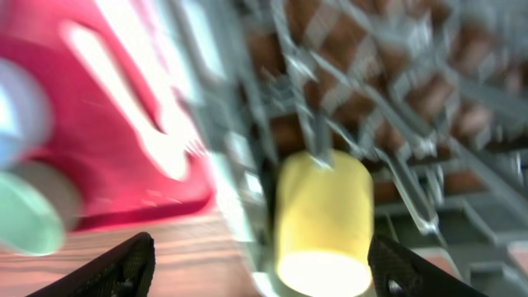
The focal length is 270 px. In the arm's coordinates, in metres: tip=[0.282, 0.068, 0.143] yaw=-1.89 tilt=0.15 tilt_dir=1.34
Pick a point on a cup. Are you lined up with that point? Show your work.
Cup: pixel (324, 219)
Where the gripper would land: (288, 113)
Error right in the picture: about 0.032 m
Error up in the picture: about -0.044 m
Picture right, in the arm's axes = (cos(yaw), sin(yaw)) = (cos(-1.89), sin(-1.89)) = (-0.314, -0.949)
Picture up, in the arm's axes = (-sin(yaw), cos(yaw)) = (0.949, -0.314)
Move = error right * picture right + error up * picture up = 0.032 * (-0.314, -0.949) + (-0.044) * (0.949, -0.314) = (-0.052, -0.017) m
Target = tip + move = (0.282, 0.068) + (-0.052, -0.017) = (0.230, 0.051) m
Distance to move = sqrt((-0.052)^2 + (-0.017)^2) = 0.055 m
Lined up (within 0.02 m)? 0.055 >= 0.02, so no
